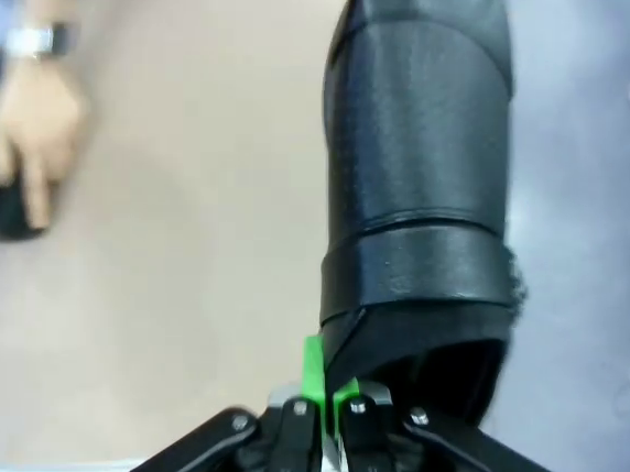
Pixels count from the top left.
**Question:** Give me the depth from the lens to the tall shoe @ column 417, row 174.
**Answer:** 11.6 cm

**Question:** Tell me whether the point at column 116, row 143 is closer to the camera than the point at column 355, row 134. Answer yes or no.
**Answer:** no

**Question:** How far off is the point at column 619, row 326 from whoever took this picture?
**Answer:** 130.5 cm

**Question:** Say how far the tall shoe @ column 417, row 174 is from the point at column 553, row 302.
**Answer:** 149.9 cm

